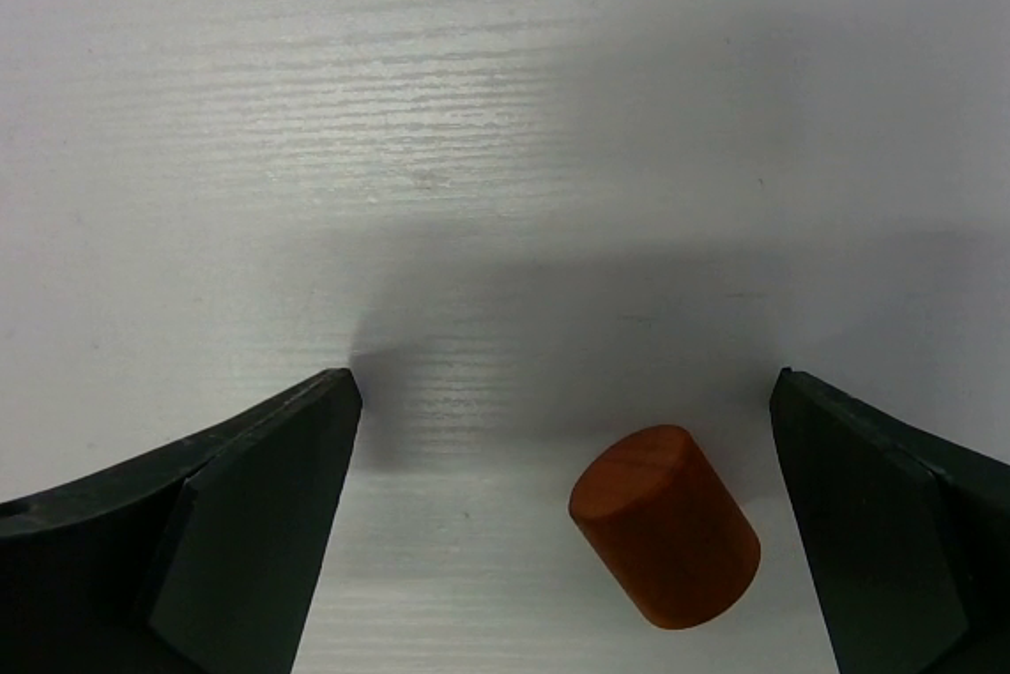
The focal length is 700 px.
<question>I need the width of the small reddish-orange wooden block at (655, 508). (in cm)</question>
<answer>2.8</answer>
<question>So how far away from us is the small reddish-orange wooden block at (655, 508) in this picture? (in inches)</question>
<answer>5.1</answer>
